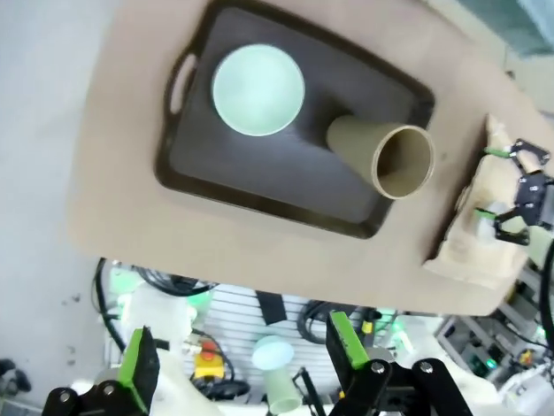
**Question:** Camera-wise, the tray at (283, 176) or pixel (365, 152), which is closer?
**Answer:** Pixel (365, 152).

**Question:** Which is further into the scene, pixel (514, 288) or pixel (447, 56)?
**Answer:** Pixel (514, 288).

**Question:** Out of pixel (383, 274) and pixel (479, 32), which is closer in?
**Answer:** Pixel (383, 274).

